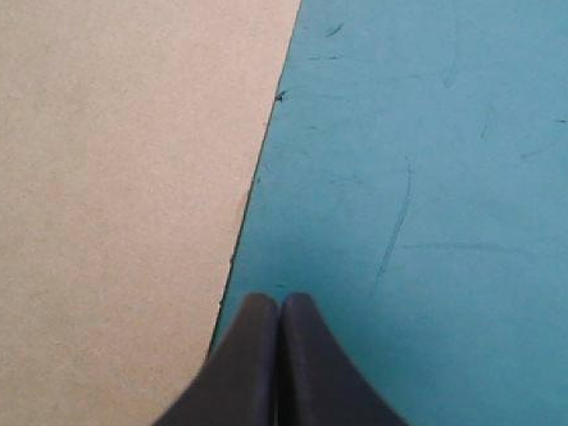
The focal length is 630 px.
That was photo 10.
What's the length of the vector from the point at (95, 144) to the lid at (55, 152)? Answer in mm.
15 millimetres
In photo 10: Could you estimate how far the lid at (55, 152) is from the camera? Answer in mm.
233 millimetres
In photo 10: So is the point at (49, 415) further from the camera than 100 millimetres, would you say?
yes
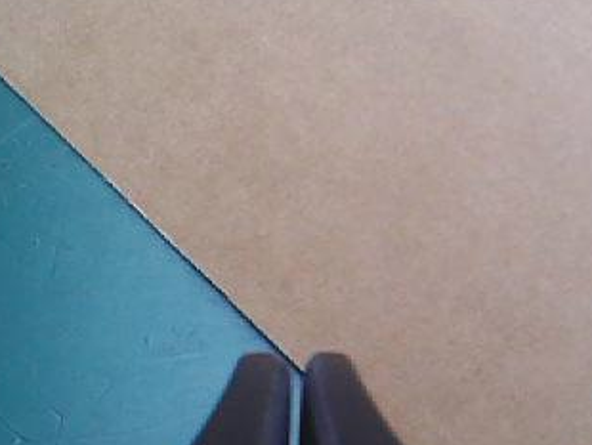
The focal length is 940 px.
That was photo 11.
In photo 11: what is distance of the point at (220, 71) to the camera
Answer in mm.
238 millimetres
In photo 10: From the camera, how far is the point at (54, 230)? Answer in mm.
230 millimetres
